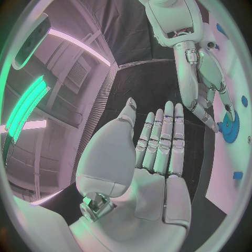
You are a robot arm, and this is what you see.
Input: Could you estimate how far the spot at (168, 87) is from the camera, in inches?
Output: Approx. 28.6 inches
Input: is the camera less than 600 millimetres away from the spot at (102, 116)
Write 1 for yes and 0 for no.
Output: 0
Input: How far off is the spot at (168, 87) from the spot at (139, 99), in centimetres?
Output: Approx. 39.9 centimetres
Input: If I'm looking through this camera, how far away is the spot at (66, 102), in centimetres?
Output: Approx. 154.1 centimetres
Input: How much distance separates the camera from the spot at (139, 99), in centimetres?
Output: Approx. 88.6 centimetres
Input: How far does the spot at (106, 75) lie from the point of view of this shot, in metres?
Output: Approx. 1.583 metres
